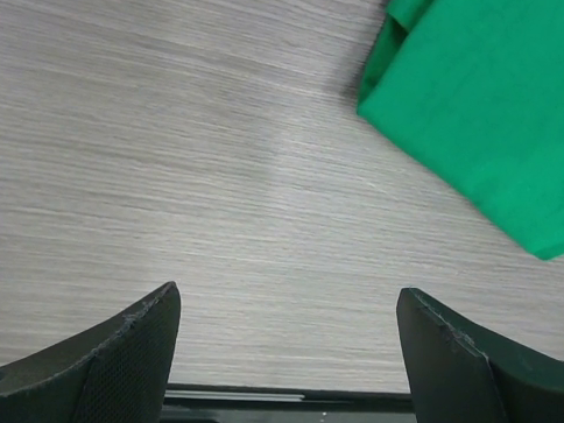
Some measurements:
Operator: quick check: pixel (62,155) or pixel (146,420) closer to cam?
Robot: Pixel (146,420).
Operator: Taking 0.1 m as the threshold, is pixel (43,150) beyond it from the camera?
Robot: Yes.
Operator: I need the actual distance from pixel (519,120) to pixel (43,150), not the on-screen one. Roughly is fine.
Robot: 0.30 m.
